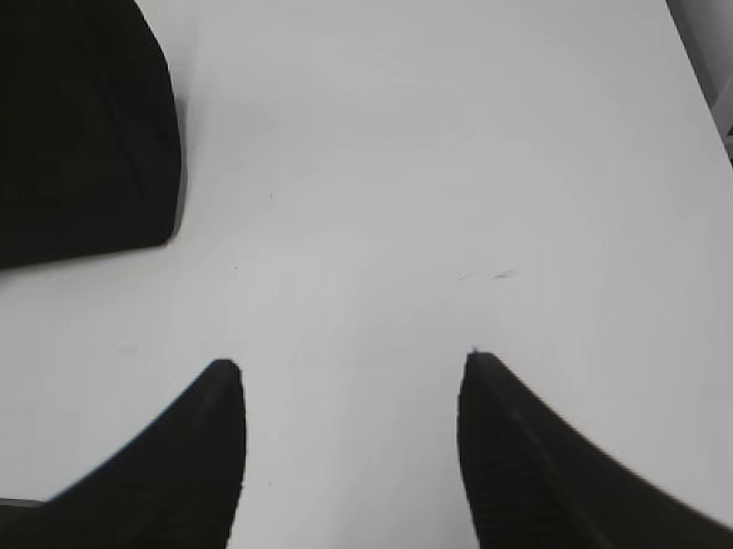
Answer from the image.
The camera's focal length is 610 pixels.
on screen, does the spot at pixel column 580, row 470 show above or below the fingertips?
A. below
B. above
A
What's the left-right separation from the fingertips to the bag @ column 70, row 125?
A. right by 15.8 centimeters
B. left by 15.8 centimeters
B
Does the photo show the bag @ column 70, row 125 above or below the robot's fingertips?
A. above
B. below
A
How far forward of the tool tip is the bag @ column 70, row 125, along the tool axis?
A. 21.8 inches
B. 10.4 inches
B
